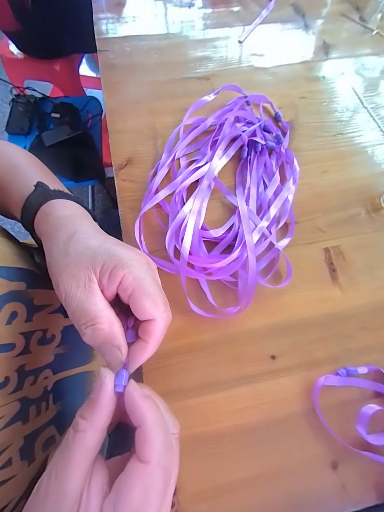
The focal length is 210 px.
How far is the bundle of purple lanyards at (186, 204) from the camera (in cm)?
28.3
